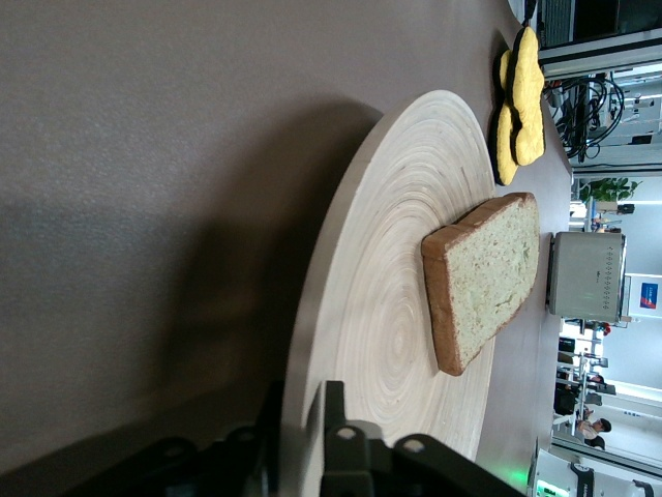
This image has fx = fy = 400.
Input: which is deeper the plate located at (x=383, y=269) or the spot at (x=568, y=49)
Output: It's the spot at (x=568, y=49).
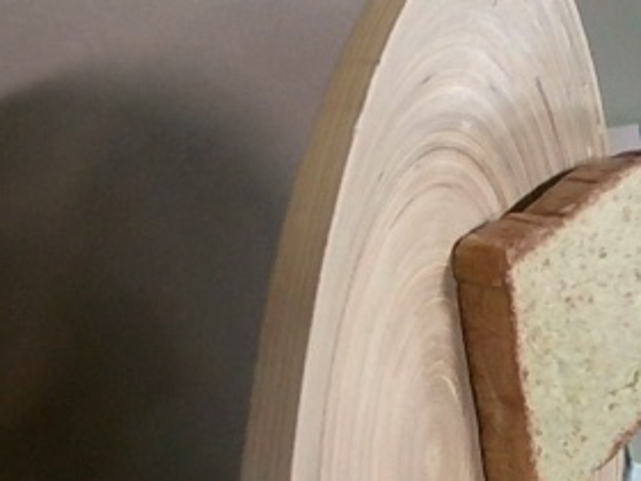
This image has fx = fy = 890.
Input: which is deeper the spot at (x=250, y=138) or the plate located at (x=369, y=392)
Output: It's the spot at (x=250, y=138).
